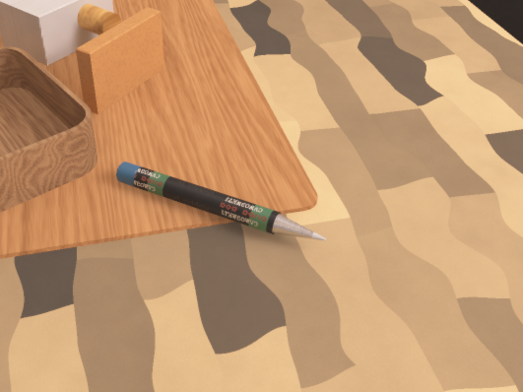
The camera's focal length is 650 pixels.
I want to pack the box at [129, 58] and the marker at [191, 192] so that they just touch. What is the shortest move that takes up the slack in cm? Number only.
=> 7
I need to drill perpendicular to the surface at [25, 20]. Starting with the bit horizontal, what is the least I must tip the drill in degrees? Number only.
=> 0
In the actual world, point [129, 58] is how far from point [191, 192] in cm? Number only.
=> 14
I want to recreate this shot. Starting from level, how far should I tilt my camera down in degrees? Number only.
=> 41
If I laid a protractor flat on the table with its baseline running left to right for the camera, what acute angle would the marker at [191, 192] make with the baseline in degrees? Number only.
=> 24
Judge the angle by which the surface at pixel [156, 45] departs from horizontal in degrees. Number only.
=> 90
